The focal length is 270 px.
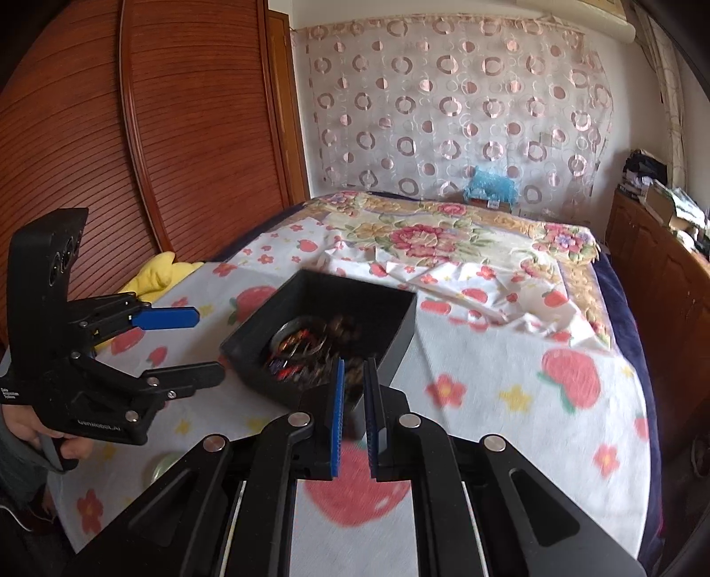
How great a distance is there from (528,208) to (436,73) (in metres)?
1.141

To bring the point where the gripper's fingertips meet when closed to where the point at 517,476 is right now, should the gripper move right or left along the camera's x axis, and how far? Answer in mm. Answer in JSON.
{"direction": "right", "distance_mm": 44}

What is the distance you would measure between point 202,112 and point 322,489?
3.802 ft

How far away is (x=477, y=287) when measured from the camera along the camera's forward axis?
0.758 m

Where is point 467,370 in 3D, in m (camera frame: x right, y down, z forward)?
(0.106, 0.066, 0.233)

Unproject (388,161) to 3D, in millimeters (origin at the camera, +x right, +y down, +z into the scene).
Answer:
(263, -1049, 1889)

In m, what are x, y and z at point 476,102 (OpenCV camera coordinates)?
(0.824, -1.316, 1.345)

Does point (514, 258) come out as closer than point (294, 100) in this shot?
Yes

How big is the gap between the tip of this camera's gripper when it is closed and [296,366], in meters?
0.119

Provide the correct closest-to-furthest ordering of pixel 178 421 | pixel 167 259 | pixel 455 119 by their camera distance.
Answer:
pixel 178 421
pixel 167 259
pixel 455 119

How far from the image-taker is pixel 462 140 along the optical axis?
5.139ft

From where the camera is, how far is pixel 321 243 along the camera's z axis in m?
1.020

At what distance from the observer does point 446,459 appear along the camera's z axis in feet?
0.203

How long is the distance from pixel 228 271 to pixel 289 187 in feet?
3.460

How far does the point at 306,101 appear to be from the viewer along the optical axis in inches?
70.83

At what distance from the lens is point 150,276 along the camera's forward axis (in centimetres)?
54.0

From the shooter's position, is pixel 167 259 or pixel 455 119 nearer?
pixel 167 259

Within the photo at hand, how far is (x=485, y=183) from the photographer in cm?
164.2

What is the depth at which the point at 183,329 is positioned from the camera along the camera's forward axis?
31.6 centimetres

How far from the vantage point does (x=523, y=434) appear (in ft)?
0.565

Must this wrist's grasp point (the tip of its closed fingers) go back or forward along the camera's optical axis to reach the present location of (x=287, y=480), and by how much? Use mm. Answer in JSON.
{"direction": "back", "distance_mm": 71}

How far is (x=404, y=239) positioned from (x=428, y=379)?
88.0 centimetres

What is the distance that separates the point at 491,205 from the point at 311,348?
1731 mm

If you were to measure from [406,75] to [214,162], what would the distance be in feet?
4.803

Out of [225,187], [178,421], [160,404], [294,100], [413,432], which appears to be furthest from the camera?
[294,100]

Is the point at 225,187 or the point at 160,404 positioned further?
the point at 225,187

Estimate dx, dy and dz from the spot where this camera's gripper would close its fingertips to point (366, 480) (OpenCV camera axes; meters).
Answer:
(0.008, 0.094, 0.037)
